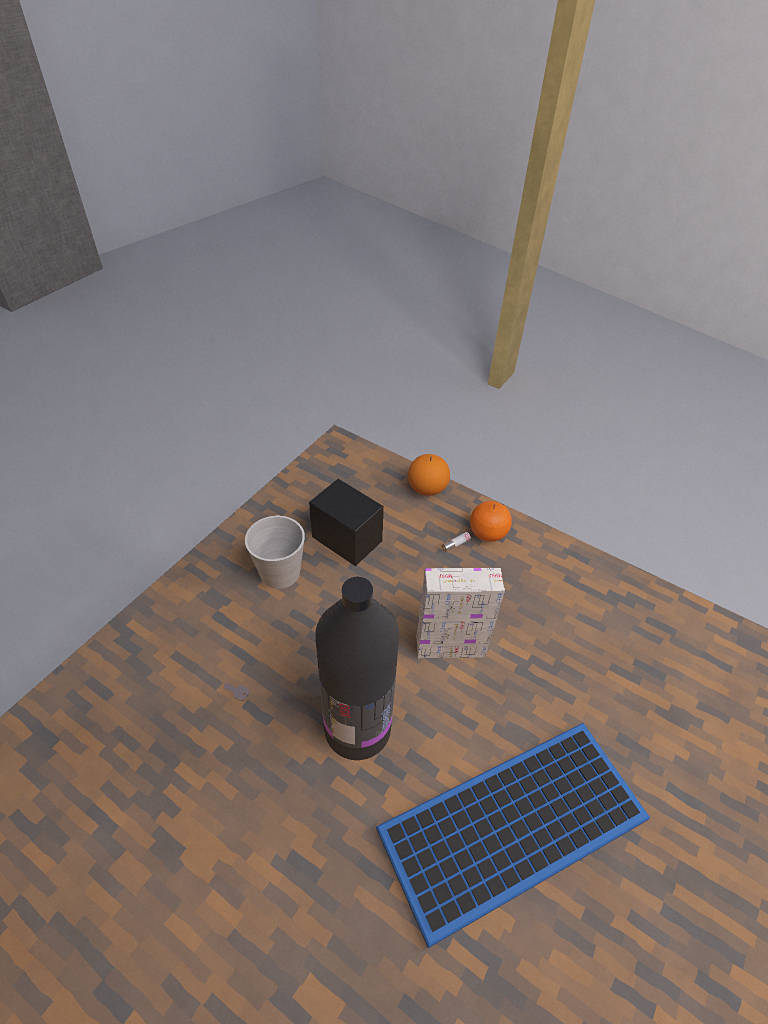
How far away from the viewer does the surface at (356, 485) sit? 113.4 centimetres
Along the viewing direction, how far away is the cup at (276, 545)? 99.8 centimetres
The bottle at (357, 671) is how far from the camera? 63.3 centimetres
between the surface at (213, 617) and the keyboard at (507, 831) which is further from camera the surface at (213, 617)
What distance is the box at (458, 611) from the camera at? 81.8 centimetres
